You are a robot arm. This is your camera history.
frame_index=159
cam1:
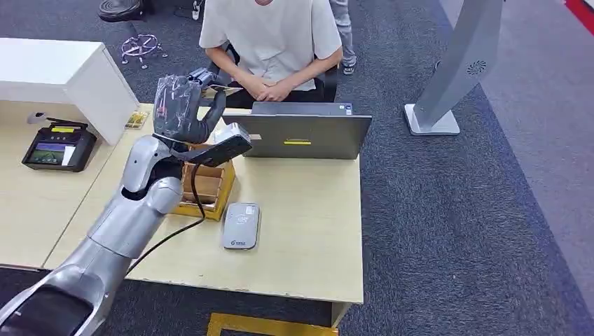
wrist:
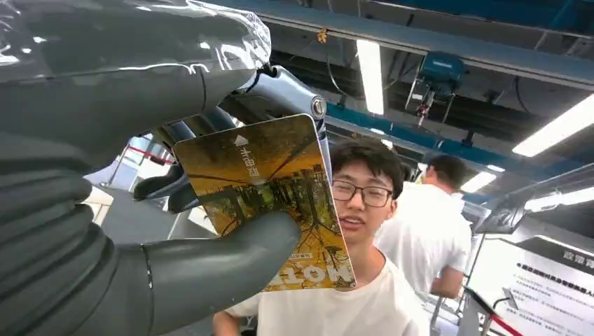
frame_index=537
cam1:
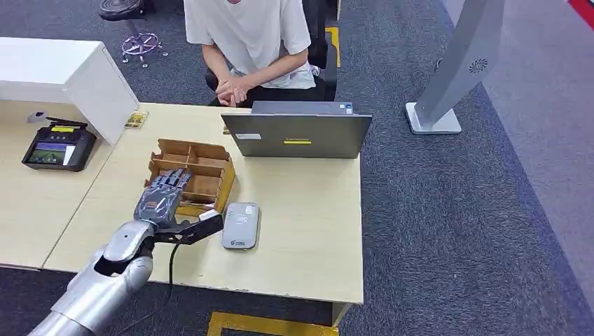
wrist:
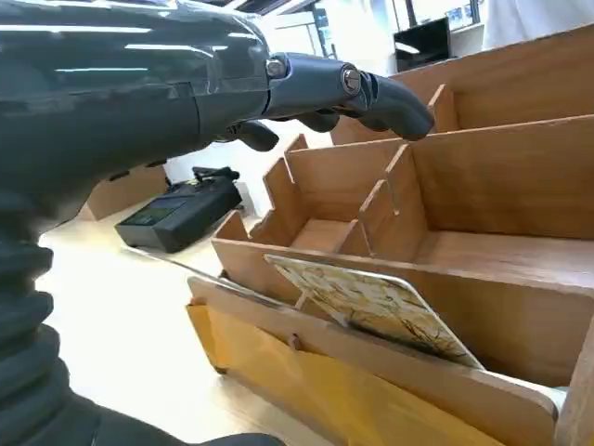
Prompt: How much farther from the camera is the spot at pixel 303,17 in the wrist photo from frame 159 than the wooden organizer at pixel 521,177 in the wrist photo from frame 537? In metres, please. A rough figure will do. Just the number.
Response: 2.2

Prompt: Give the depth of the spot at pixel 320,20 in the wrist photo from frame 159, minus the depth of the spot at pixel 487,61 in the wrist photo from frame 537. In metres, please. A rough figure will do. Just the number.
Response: 2.1

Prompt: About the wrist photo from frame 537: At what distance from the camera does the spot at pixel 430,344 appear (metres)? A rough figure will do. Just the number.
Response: 0.1

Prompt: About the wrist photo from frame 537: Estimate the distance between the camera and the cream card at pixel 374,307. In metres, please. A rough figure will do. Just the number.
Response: 0.1

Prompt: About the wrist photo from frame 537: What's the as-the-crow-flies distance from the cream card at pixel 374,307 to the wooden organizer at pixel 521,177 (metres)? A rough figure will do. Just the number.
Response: 0.1

